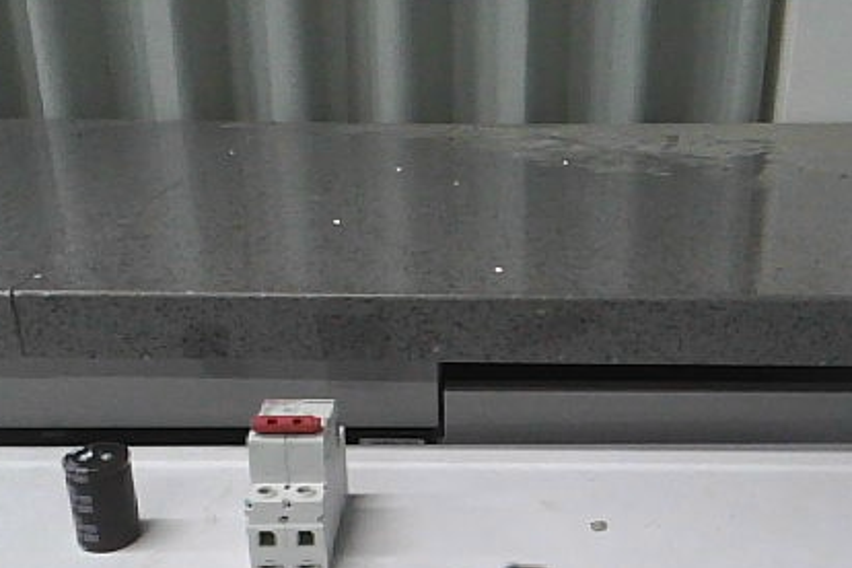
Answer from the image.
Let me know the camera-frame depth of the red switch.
46.2 centimeters.
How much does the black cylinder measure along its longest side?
5.3 centimeters.
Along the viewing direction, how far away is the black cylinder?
48.0 centimeters.
